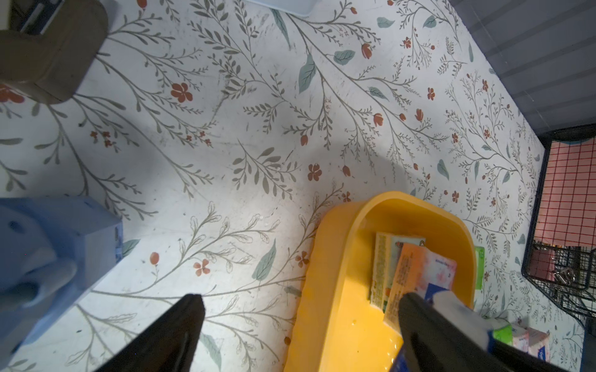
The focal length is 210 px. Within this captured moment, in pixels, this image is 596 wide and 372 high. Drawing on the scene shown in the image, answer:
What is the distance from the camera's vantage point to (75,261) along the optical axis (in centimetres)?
9.1

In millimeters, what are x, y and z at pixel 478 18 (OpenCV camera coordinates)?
(290, -252, 334)

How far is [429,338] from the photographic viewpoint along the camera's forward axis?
2.89 inches

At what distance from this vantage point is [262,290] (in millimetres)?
179

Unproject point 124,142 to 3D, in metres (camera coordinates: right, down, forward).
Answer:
(-0.118, -0.028, 0.142)

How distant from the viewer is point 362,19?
0.768ft

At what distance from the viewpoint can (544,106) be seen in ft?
1.317

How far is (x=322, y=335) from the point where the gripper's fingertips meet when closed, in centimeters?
5.7

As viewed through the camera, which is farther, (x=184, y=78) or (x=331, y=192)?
(x=331, y=192)

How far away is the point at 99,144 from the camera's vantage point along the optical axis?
0.137 metres

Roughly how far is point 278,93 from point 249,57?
0.036m

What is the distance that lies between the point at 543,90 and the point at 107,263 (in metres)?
0.646

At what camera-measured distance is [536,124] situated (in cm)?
43.0

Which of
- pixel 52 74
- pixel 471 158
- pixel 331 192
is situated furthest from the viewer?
pixel 471 158

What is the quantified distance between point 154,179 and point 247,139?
0.073m

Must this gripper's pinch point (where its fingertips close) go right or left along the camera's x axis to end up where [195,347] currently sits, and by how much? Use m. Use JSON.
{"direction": "left", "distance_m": 0.045}

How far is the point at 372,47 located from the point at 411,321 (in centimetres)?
25.5

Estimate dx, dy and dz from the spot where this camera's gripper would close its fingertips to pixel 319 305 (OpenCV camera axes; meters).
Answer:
(0.016, 0.029, 0.053)

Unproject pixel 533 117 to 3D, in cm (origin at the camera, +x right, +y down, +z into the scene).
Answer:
(47.9, -13.1, 42.3)

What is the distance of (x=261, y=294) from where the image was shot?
7.01 inches

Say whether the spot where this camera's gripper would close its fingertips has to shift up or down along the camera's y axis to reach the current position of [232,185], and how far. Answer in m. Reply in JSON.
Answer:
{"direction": "up", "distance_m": 0.050}

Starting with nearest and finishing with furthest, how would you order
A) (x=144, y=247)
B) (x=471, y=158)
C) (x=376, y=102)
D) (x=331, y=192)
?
(x=144, y=247)
(x=331, y=192)
(x=376, y=102)
(x=471, y=158)

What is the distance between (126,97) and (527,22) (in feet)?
1.719

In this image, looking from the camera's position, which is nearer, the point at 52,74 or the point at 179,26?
the point at 52,74

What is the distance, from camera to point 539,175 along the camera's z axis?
0.415 meters

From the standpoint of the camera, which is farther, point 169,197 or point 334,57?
point 334,57

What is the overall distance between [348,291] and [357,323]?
1.39 inches
